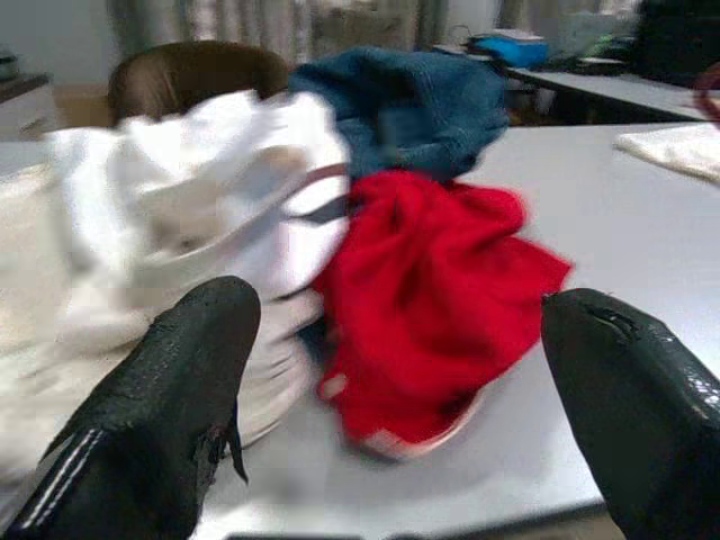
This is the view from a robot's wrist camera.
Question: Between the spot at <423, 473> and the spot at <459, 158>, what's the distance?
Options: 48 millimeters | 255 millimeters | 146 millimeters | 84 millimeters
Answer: 255 millimeters

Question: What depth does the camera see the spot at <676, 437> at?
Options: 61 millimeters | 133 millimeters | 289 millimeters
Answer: 61 millimeters

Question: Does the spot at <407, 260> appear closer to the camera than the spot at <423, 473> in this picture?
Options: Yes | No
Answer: No

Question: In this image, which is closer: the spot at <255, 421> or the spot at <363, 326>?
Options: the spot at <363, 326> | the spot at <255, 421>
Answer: the spot at <255, 421>

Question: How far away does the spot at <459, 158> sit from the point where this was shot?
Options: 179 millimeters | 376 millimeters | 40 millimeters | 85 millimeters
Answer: 376 millimeters

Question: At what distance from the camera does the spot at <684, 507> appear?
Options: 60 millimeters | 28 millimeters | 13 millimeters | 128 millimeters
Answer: 60 millimeters

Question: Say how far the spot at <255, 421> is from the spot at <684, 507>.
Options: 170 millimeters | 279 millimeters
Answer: 170 millimeters

